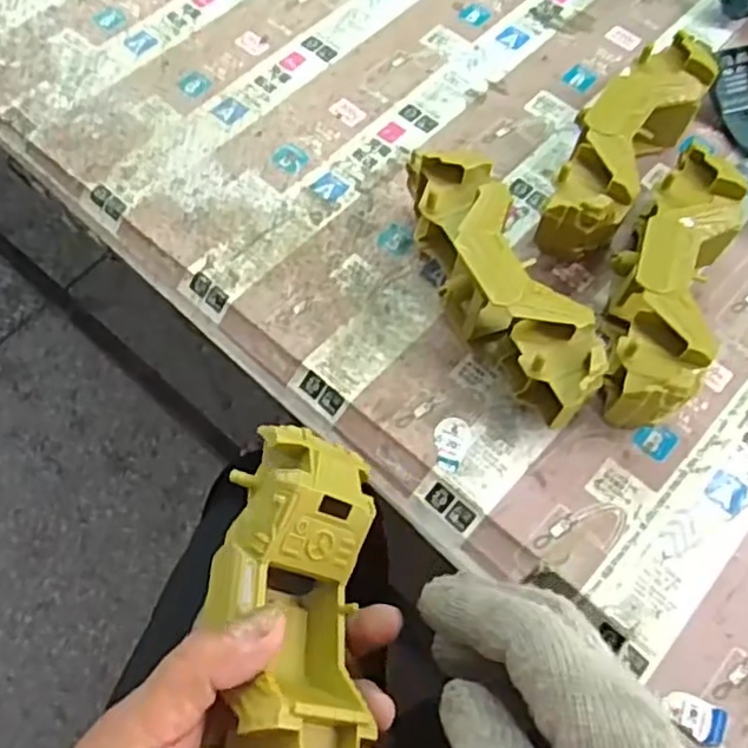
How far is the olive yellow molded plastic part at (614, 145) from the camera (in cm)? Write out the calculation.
Endpoints: (691, 36), (542, 252)
True size: about 16.1 cm
Size in the image = sqrt((691 - 542)^2 + (252 - 36)^2) = 262 px
Focal length: about 740 px
Distance from the camera = focal length * true size / size in the image = 740 * 16.1 / 262 = 45.5 cm
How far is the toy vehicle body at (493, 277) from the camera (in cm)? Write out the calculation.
Endpoints: (411, 154), (581, 406)
True size: about 16.9 cm
Size in the image = sqrt((581 - 411)^2 + (406 - 154)^2) = 304 px
Distance from the camera = focal length * true size / size in the image = 740 * 16.9 / 304 = 41.1 cm
